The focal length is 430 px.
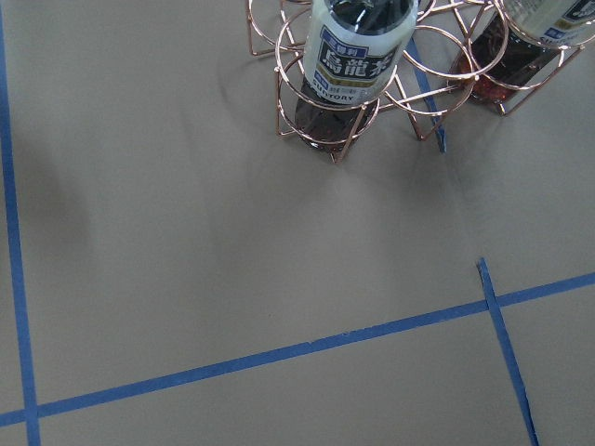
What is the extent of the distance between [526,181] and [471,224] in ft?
0.232

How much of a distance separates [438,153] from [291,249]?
168 mm

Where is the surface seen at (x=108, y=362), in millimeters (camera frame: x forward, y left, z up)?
(360, 158, -115)

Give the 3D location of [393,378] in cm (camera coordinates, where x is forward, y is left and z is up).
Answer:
(36.7, -8.1, -13.0)

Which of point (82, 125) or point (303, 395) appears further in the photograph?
point (82, 125)

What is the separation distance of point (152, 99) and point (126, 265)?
0.159 metres

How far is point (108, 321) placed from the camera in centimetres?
36.7

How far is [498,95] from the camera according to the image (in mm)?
402

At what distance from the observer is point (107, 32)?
42.6 centimetres

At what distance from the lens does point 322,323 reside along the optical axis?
0.374 meters

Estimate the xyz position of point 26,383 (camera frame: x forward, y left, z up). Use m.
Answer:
(0.354, 0.223, -0.130)

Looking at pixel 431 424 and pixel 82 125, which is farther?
pixel 82 125

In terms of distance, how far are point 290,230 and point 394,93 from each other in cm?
17.2

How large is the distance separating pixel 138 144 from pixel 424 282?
0.290 metres

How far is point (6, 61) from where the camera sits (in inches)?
16.31

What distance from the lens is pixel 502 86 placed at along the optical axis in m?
0.381

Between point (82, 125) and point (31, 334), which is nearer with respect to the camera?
point (31, 334)

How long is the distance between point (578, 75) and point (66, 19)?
51.8 cm

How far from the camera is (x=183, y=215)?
39.0cm

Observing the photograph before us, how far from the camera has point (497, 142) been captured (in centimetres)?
41.8

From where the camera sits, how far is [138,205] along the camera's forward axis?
390mm
